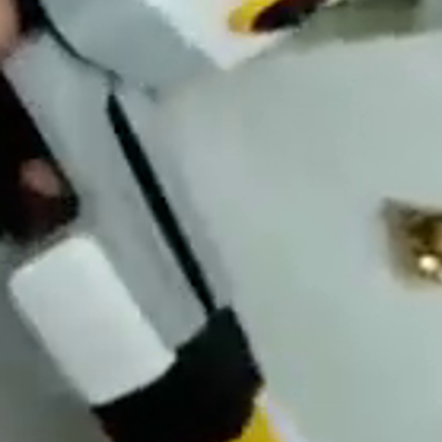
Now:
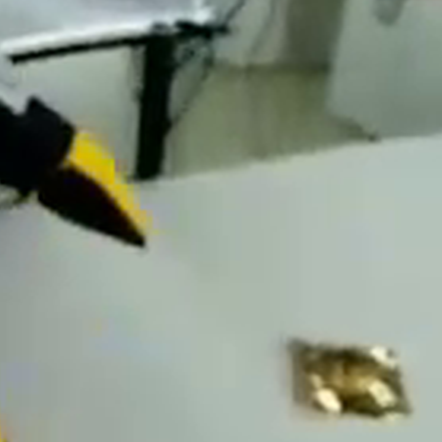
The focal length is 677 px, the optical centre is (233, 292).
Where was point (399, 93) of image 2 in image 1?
out of view
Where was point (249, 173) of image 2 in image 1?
[335, 51]
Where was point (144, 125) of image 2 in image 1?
hidden
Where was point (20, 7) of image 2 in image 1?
out of view
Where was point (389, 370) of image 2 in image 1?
out of view
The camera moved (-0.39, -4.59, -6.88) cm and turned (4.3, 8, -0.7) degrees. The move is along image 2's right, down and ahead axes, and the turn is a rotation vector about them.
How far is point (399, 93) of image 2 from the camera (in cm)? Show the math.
Same point in image 1: out of view, so can't triangulate
Estimated depth: about 264.7 cm
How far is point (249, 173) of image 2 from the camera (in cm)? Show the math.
Same point in image 1: (335, 51)
Lens distortion: too large to triangulate
Estimated depth: about 60.0 cm
